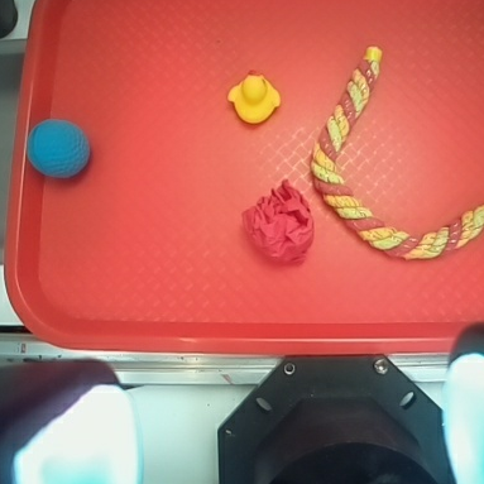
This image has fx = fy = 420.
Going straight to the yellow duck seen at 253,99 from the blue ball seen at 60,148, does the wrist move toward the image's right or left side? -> Right.
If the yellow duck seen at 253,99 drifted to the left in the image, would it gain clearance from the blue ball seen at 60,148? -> No.
